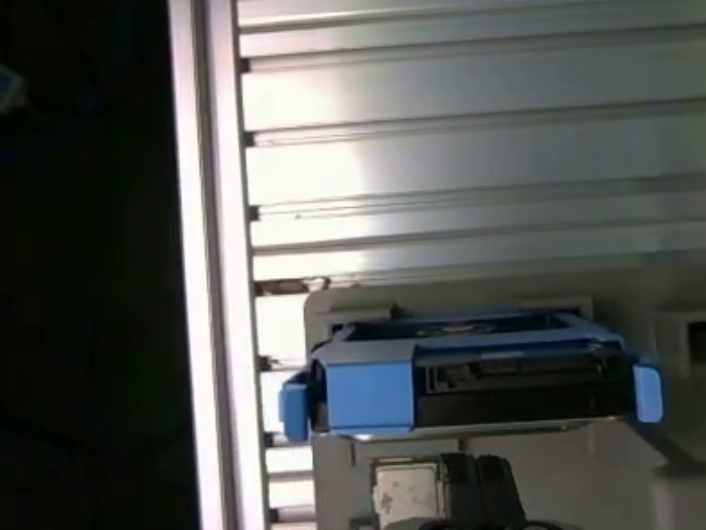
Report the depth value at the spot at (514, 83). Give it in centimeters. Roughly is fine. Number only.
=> 37
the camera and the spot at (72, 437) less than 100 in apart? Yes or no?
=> yes
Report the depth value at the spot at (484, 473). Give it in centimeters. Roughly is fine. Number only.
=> 15
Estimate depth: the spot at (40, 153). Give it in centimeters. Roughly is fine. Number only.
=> 126
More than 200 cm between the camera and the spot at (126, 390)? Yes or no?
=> no
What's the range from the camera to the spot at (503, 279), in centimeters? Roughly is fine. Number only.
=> 37
